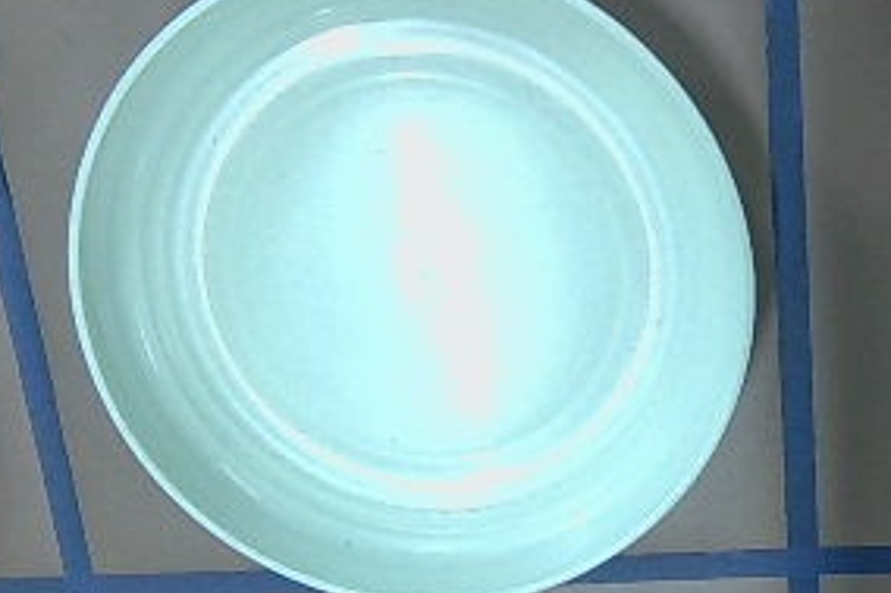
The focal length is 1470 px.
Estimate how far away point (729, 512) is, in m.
0.460
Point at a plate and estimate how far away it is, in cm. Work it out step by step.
Pixel: (412, 283)
Opposite edges: (165, 29), (655, 519)
Apparent span = sqrt((655 - 165)^2 + (519 - 29)^2) = 693 px
Physical span: about 19.6 cm
Depth = focal length * physical span / apparent span = 1470 * 19.6 / 693 = 41.6 cm
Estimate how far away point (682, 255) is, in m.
0.420
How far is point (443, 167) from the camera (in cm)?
42.3
